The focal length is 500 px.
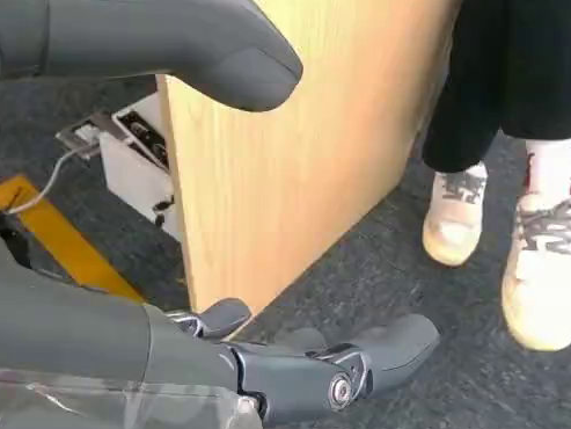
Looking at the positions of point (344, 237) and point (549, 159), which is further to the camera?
point (344, 237)

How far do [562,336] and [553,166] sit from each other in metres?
0.235

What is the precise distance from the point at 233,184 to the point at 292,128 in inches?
4.03

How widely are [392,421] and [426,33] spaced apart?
0.598m

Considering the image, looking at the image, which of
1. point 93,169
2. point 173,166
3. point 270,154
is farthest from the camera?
point 93,169

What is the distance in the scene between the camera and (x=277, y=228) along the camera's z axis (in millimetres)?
735

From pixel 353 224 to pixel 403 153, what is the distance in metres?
0.174

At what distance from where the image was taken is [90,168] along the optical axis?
1.010 m

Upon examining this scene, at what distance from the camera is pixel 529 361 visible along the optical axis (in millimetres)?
863

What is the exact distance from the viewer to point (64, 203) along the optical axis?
0.950m

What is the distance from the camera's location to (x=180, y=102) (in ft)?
1.419

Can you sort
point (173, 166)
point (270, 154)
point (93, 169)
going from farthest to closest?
point (93, 169), point (270, 154), point (173, 166)

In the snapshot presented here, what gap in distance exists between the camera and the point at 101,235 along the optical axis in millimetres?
914

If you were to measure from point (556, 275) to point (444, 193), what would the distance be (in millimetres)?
308

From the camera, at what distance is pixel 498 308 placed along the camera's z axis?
92.2cm

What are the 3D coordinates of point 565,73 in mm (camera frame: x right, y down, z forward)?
(353, -178, 610)

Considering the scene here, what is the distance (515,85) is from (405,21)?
6.76 inches

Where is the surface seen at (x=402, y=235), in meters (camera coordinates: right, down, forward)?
(0.235, 0.043, 1.001)

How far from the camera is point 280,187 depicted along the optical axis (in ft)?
2.195

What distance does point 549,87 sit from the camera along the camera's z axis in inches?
24.48

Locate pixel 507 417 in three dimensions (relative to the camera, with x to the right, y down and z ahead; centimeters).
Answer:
(35.7, 32.6, 79.7)

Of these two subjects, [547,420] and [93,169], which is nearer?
[547,420]
